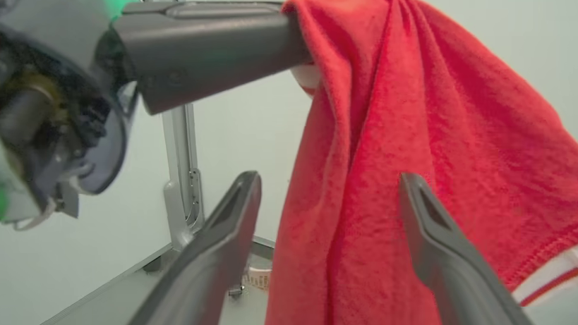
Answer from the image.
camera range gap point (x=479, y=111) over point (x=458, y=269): 5.6 centimeters
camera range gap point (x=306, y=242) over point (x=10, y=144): 2.7 centimeters
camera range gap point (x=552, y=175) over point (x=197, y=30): 2.0 centimeters
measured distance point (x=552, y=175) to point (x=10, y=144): 17.9 centimeters
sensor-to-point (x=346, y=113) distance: 11.4 centimeters
